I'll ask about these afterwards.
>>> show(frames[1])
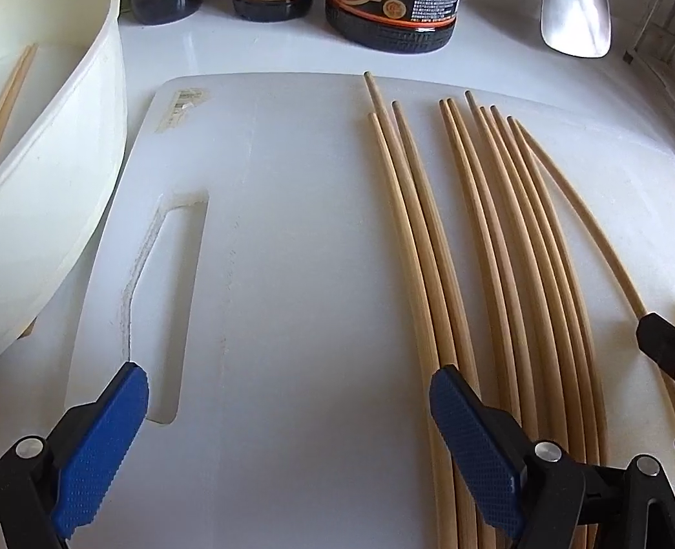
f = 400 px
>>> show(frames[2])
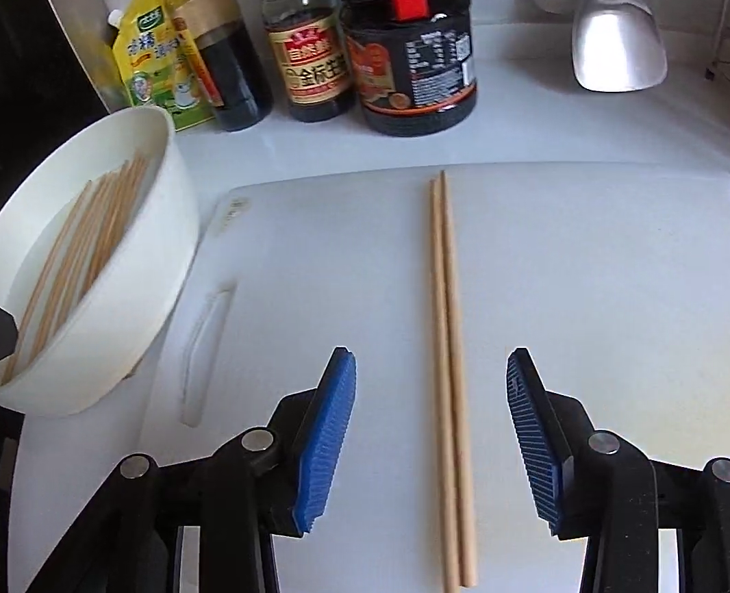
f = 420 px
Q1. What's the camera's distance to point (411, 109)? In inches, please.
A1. 11.7 in

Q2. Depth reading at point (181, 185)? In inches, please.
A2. 10.7 in

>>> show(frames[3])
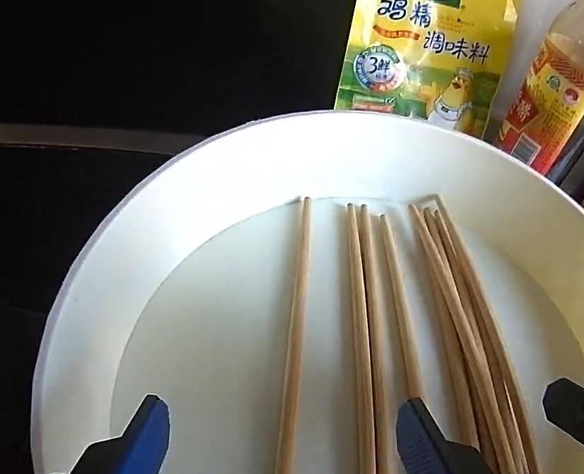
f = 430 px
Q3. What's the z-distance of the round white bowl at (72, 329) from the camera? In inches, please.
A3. 5.4 in

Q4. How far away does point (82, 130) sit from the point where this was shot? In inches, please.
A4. 12.1 in

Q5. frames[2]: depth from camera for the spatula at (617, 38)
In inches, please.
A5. 10.0 in

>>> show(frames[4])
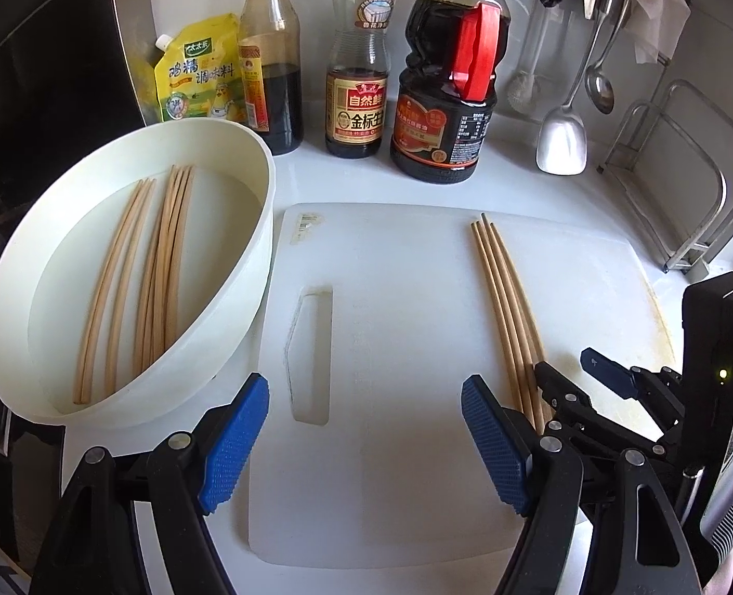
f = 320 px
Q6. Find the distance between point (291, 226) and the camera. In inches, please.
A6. 10.0 in

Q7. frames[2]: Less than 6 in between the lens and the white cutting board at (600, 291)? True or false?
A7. false

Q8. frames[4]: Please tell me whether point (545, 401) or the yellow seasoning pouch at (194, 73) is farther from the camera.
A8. the yellow seasoning pouch at (194, 73)

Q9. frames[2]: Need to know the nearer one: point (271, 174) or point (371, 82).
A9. point (371, 82)

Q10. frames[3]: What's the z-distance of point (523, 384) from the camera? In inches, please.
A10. 7.7 in

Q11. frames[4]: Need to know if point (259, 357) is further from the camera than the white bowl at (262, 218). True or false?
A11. true

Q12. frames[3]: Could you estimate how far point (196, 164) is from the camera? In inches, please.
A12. 7.6 in

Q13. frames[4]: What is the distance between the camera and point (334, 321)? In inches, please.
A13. 8.3 in

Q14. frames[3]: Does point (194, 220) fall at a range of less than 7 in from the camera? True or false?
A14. false

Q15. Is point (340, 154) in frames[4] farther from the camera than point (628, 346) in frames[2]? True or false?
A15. true

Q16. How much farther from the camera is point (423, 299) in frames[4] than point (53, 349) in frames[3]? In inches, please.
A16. 3.9 in

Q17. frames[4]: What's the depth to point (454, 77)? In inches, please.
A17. 8.9 in

